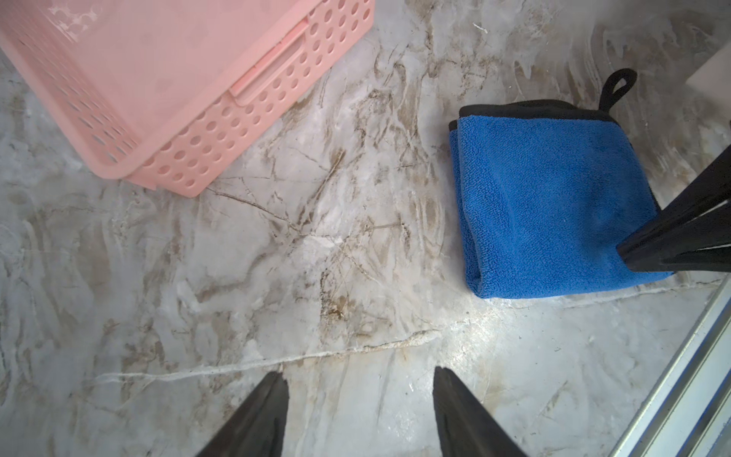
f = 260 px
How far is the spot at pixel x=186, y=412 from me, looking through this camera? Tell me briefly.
The spot at pixel x=186, y=412 is at a depth of 210 mm.
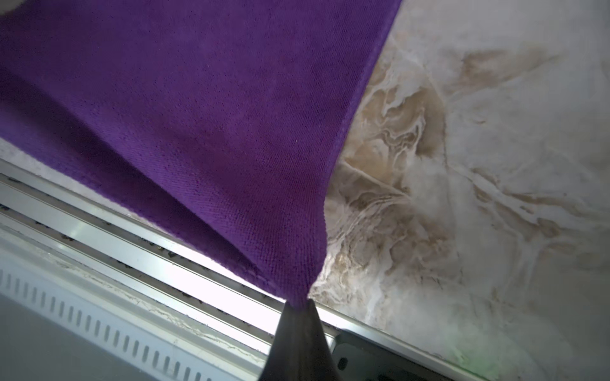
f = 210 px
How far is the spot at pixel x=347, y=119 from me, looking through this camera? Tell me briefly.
The spot at pixel x=347, y=119 is at a depth of 157 mm.
